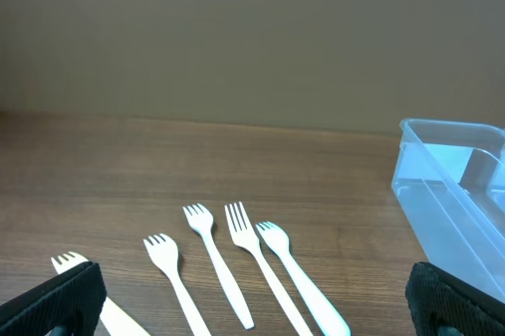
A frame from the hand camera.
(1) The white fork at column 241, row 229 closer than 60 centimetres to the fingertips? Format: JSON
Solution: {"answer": true}
